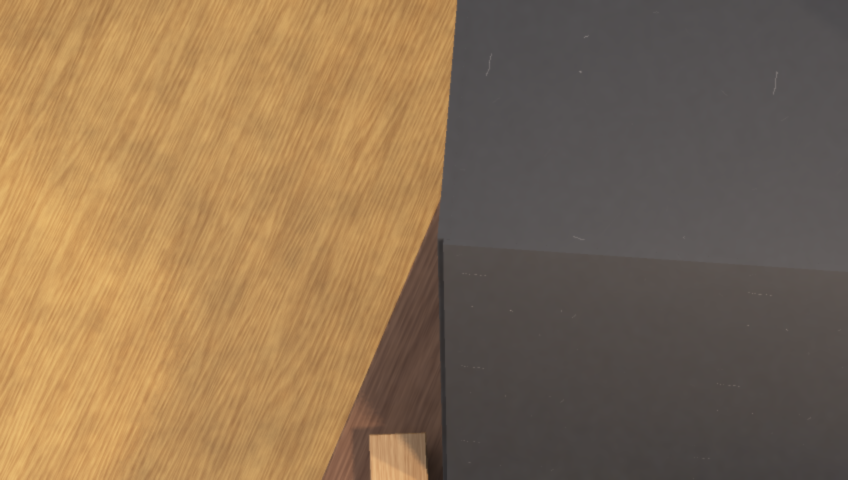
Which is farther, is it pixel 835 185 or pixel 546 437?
pixel 546 437

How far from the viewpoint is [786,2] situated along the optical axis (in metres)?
1.37

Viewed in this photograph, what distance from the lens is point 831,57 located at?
4.451ft

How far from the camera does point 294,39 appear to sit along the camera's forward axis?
2.80 meters

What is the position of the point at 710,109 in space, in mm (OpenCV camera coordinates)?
(177, -81, 1344)

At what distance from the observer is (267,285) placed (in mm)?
2675

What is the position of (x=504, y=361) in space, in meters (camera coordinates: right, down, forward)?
(0.056, 0.084, 1.504)

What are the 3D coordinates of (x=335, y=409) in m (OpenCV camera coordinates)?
(-0.106, 0.204, 2.613)

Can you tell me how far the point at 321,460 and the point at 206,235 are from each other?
1.071 feet

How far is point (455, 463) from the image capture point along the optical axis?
1.75 meters

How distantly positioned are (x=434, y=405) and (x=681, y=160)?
2.083ft

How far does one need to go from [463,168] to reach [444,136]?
1.42 meters

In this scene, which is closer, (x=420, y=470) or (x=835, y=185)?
(x=835, y=185)

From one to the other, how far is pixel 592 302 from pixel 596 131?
116 mm

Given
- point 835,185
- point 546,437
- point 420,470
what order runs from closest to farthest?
point 835,185
point 546,437
point 420,470

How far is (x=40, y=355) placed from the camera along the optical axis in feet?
8.68

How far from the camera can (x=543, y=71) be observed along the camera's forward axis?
1356mm

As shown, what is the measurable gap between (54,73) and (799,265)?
1.66 metres

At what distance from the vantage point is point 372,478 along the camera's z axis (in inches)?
72.54

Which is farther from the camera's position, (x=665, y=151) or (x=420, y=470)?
(x=420, y=470)

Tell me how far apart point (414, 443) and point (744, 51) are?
61.1cm

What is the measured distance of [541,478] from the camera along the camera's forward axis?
1.76m

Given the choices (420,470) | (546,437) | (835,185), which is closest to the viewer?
(835,185)
